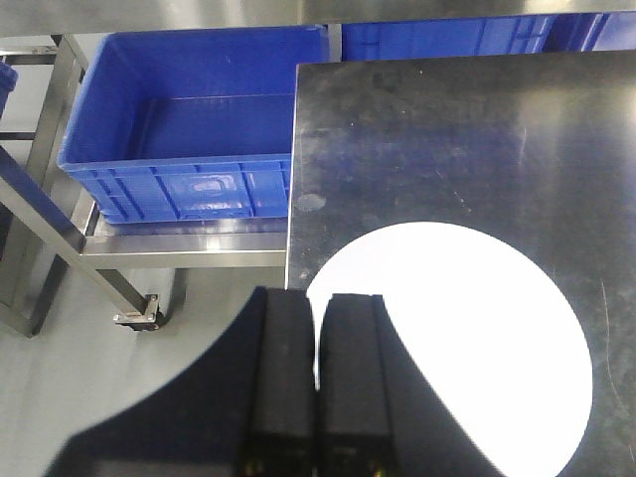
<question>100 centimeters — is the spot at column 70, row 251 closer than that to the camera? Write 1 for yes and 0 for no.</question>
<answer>1</answer>
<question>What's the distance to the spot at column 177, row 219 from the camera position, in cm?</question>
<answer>Close to 89.6 centimeters.</answer>
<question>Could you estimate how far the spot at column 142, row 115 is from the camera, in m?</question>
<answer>Close to 1.051 meters.</answer>
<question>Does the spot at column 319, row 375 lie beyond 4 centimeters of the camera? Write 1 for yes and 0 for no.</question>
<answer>1</answer>
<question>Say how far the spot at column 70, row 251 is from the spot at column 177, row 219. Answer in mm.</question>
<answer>Approximately 189 millimeters.</answer>
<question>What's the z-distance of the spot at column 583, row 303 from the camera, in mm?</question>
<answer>Looks like 344 millimeters.</answer>
